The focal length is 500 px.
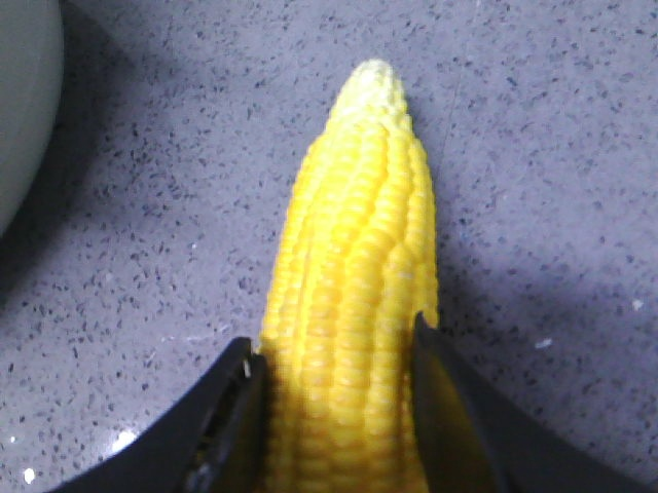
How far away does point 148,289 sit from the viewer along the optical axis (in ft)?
0.59

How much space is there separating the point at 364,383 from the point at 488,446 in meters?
0.04

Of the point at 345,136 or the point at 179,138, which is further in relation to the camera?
the point at 179,138

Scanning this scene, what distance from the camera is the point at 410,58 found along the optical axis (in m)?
0.20

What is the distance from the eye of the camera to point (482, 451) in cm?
7.0

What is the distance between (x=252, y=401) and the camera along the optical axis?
0.10 meters

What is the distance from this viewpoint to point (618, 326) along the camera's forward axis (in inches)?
6.13

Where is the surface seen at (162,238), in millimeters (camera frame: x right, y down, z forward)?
(-60, 2, 186)

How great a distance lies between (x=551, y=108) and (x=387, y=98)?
0.07 meters

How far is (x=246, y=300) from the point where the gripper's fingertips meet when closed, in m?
0.07

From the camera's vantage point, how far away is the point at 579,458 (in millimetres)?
67

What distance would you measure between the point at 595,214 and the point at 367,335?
0.10 meters

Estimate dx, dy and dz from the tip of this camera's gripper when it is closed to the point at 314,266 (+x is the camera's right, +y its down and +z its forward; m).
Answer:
(-0.006, -0.024, 0.005)

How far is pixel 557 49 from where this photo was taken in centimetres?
19.1

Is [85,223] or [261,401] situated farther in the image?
[85,223]

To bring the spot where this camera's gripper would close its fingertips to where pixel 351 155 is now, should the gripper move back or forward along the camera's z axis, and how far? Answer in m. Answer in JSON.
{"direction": "forward", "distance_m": 0.023}

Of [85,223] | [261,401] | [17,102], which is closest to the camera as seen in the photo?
[261,401]

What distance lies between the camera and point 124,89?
0.693 ft

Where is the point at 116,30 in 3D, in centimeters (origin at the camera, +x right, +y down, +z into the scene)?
(-9.1, -8.9, 22.3)

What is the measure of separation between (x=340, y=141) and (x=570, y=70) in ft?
0.33

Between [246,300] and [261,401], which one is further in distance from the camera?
[246,300]

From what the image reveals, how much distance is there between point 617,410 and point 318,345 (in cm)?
9.8

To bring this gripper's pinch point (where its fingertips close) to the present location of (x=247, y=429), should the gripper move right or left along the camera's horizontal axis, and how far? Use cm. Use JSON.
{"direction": "left", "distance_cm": 1.8}

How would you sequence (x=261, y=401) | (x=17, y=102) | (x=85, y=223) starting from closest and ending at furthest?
(x=261, y=401) → (x=17, y=102) → (x=85, y=223)

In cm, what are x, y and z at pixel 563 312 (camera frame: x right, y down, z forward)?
(7.4, 2.4, 15.9)

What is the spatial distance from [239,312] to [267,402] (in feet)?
0.21

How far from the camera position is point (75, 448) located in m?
0.16
